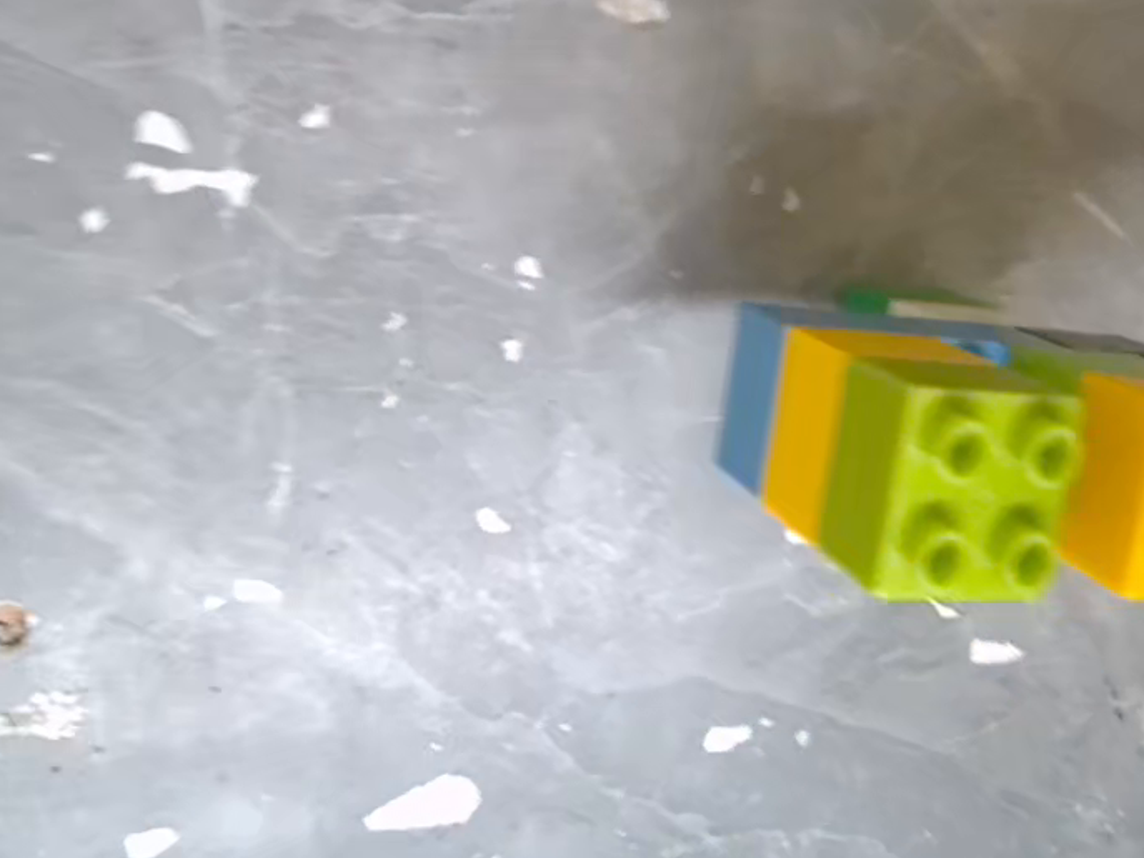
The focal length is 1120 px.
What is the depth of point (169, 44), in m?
0.22
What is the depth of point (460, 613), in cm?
26.0
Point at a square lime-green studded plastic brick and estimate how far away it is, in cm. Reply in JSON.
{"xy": [953, 440], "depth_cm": 18.1}
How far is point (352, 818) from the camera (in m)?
0.26
